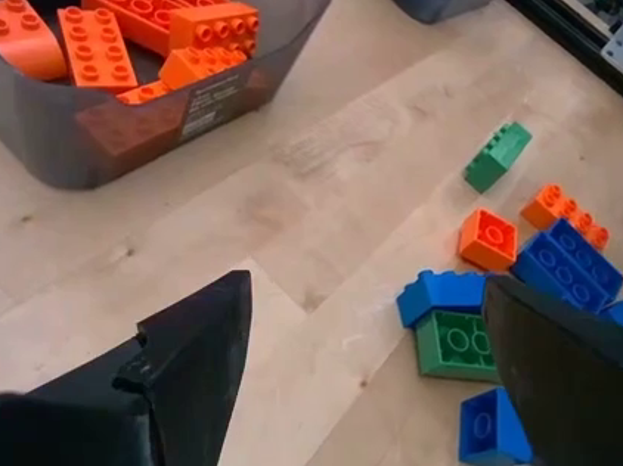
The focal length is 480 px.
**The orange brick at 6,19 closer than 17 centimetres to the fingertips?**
No.

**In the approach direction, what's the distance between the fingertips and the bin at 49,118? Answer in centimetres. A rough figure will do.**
11 centimetres in the pointing direction.

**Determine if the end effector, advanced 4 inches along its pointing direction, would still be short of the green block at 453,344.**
Yes.

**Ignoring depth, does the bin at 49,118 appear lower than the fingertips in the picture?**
No.

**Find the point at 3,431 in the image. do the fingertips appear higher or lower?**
In the image, the fingertips appear higher than the point at 3,431.

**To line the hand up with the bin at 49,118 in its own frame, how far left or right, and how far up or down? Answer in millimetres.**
Move 126 millimetres to the left and 26 millimetres up.

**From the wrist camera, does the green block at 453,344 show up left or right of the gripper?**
Right, I think.

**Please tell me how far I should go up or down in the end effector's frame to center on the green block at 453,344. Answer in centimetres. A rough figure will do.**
Move 11 centimetres down.

